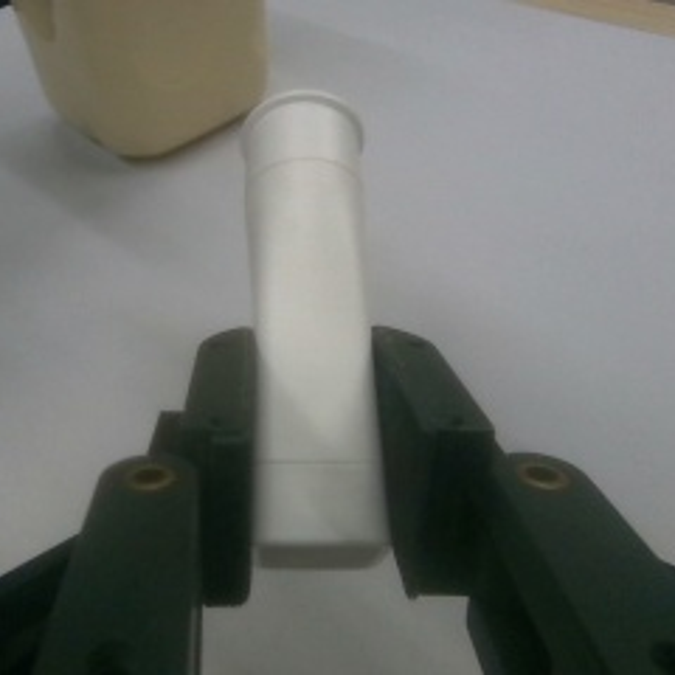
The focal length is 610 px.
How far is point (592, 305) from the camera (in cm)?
18.7
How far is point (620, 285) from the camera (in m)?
0.19
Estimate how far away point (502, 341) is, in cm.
18.0
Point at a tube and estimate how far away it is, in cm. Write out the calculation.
Pixel: (307, 302)
Opposite edges: (254, 331), (369, 328)
Size in the image = √((369 - 254)² + (331 - 328)²) = 115 px
Actual size ≈ 1.6 cm
Depth = focal length · actual size / size in the image = 610 · 1.6 / 115 = 8.5 cm
